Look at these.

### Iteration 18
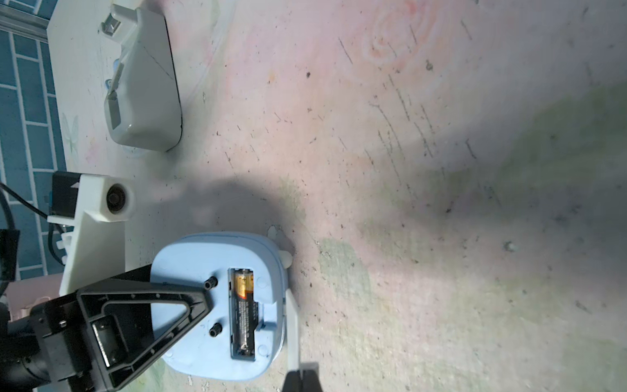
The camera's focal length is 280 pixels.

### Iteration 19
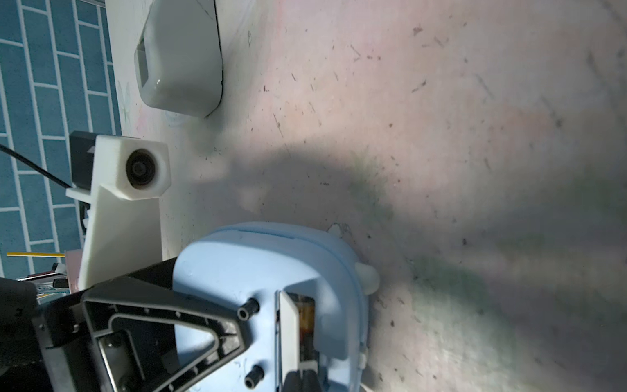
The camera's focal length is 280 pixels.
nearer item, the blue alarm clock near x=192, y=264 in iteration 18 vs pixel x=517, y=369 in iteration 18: Pixel x=517, y=369 in iteration 18
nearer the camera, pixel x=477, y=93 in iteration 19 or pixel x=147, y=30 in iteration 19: Pixel x=477, y=93 in iteration 19
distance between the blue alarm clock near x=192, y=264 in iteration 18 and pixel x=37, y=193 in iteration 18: 24 in
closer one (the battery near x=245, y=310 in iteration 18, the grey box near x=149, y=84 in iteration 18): The battery
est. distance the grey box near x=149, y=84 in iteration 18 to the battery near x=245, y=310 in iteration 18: 9 in
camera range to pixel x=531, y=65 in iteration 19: 3 in
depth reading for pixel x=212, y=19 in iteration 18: 10 in
